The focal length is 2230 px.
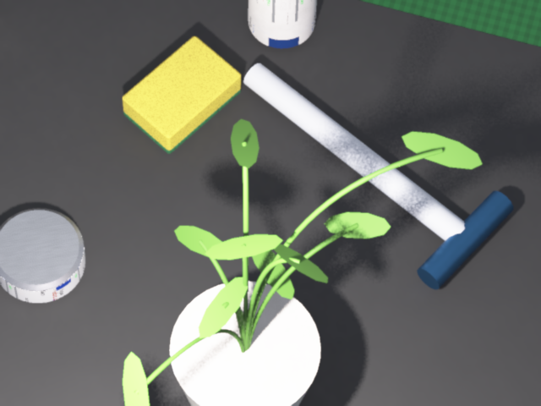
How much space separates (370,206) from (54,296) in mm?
312

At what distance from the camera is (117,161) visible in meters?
2.133

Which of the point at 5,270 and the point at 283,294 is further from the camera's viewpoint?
the point at 5,270

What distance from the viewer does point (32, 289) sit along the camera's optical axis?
6.673 ft

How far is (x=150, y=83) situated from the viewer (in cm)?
213.5

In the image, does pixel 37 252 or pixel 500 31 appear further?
pixel 500 31

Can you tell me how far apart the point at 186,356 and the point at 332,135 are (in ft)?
1.033

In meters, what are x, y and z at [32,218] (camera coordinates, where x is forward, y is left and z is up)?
(2.064, 0.220, -0.014)

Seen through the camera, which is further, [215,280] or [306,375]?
[215,280]

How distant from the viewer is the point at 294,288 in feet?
6.805

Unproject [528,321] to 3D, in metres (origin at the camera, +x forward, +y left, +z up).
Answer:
(2.062, -0.239, -0.110)

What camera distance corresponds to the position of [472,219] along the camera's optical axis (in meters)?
2.082

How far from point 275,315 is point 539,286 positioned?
287 mm

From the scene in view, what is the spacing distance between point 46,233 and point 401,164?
48.0 centimetres

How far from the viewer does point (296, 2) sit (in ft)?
6.952

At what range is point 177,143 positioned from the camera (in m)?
2.133

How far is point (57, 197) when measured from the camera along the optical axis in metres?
2.114
